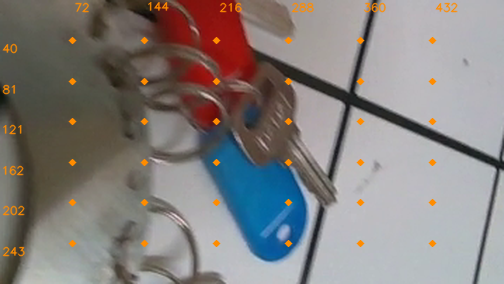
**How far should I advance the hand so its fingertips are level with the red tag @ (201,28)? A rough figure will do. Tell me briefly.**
49mm or so.

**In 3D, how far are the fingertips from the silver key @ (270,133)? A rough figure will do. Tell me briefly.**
roughly 54mm

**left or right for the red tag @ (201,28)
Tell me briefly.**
Looks like left.

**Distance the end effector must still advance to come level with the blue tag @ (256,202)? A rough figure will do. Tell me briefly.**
Approx. 46mm.

